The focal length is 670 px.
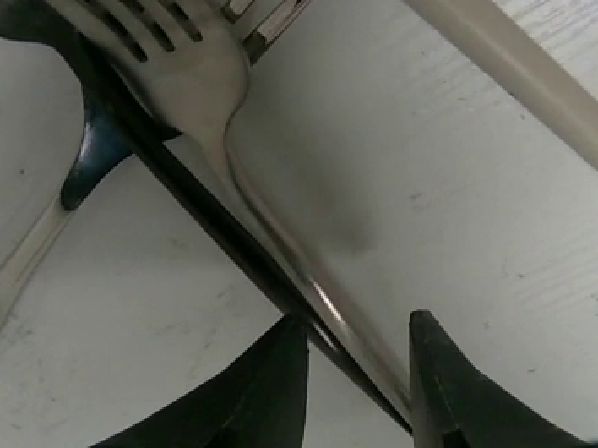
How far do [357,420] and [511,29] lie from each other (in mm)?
132

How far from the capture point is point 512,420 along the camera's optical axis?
82 millimetres

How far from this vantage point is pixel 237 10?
12.9 cm

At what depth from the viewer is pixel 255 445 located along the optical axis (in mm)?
91

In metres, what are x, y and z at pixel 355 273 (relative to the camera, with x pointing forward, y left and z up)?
(0.172, -0.015, -0.013)

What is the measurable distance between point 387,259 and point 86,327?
8.2 centimetres

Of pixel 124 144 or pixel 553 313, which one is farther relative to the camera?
pixel 553 313

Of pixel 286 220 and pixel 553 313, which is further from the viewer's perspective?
pixel 553 313

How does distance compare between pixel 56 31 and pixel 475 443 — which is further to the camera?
pixel 56 31

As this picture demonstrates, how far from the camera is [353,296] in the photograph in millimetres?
177

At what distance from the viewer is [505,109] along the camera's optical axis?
14.2cm

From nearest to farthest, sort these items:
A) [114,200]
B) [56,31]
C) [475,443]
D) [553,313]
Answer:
[475,443], [56,31], [114,200], [553,313]

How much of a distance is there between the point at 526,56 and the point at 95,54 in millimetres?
85

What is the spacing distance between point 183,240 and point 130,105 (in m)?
0.04

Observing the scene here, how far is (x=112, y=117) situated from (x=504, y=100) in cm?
8.1

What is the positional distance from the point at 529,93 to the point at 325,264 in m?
0.07

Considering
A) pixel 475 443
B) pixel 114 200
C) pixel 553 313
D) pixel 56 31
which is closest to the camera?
pixel 475 443

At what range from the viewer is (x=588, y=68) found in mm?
136

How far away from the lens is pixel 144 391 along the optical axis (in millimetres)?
201

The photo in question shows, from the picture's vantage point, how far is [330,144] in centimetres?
14.8

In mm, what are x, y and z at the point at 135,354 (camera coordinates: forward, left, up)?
(191, 45, -36)

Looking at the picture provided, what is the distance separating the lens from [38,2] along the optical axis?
0.413 feet

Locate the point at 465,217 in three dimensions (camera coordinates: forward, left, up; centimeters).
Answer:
(16.1, -4.1, 0.2)
